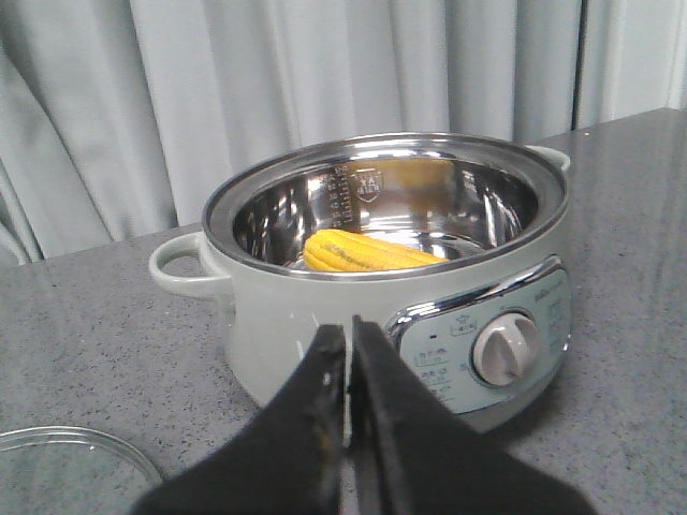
how far apart the point at (1, 233) and the bright yellow corn cob @ (365, 254)
Tell me briefly.
Answer:
48.1 cm
So how far away from us is the bright yellow corn cob @ (365, 254) in this picture? Answer in a sentence.
Answer:
It's about 37.8 cm away.
How far off is the pot @ (281, 311) from whoever took this picture? Tell me briefly.
Answer:
28.2 cm, roughly.
How far from the camera would you say the point at (1, 233) is? Tell me briefly.
Answer:
62.2 cm or so.
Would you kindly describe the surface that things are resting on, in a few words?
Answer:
A grey speckled tabletop
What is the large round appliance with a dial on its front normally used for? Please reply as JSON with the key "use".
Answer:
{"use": "cooking food"}
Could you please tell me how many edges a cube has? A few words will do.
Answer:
Twelve edges
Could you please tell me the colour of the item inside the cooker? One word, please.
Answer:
Yellow
